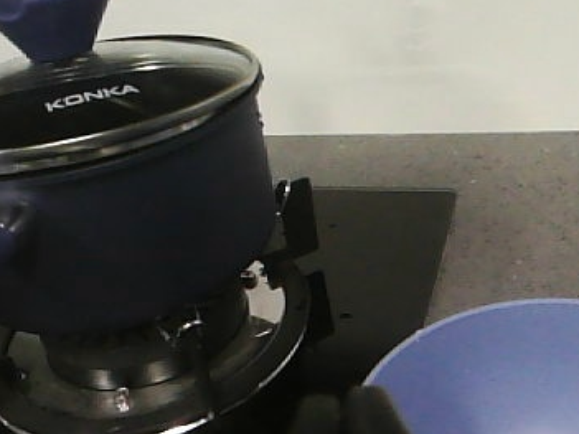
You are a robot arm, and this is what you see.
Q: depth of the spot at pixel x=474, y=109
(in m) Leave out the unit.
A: 0.635
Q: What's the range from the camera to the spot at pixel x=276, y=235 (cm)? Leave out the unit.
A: 47.8
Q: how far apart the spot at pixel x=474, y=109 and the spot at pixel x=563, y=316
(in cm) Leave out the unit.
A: 33.9
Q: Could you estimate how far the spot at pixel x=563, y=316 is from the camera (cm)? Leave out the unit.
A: 32.1
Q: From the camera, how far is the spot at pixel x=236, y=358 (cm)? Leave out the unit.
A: 41.7
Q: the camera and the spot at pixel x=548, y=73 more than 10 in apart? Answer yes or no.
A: yes
